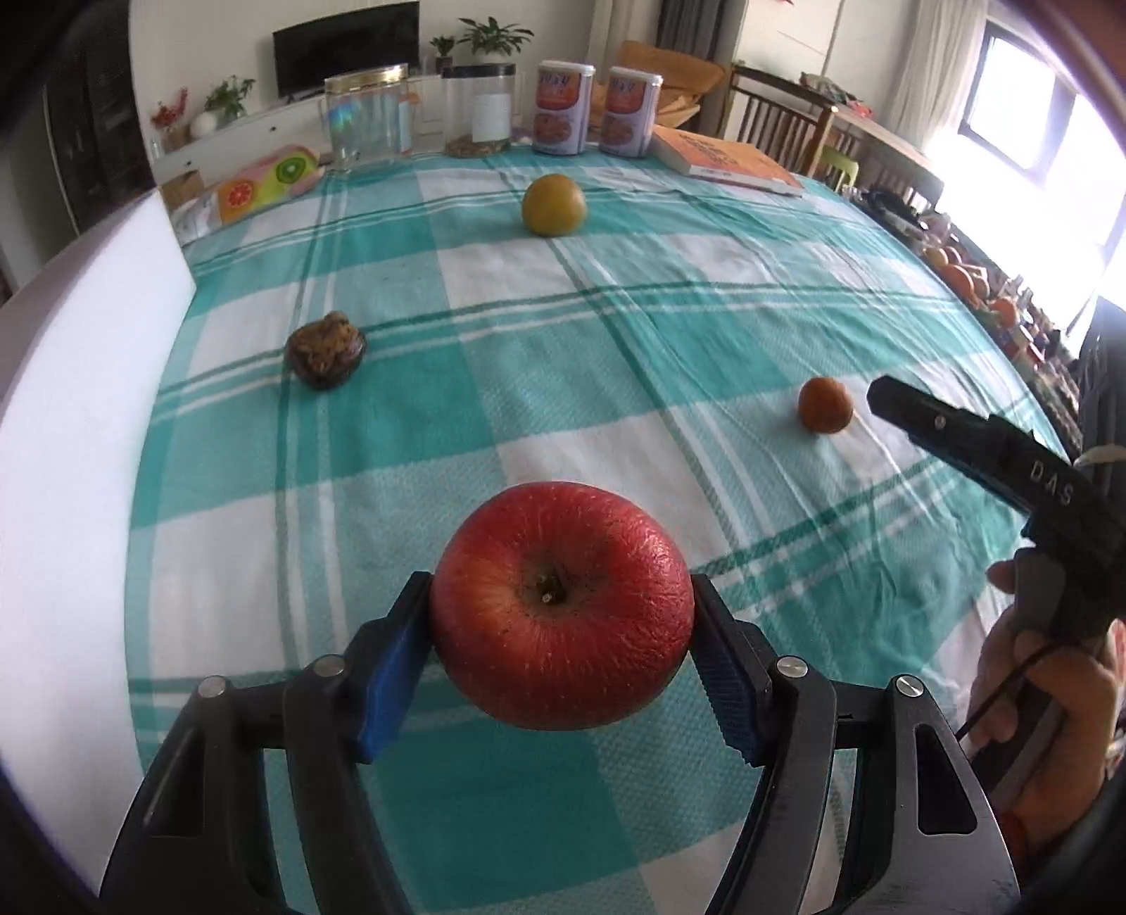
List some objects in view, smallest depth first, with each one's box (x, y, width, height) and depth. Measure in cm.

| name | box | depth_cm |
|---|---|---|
| brown dried mushroom | [285, 311, 82, 79] | 18.0 |
| small orange fruit | [798, 377, 56, 57] | 19.3 |
| yellow orange fruit | [521, 174, 67, 63] | 26.7 |
| clear glass jar | [443, 63, 73, 95] | 35.1 |
| white canister | [600, 66, 63, 92] | 36.5 |
| orange book | [650, 125, 152, 70] | 41.2 |

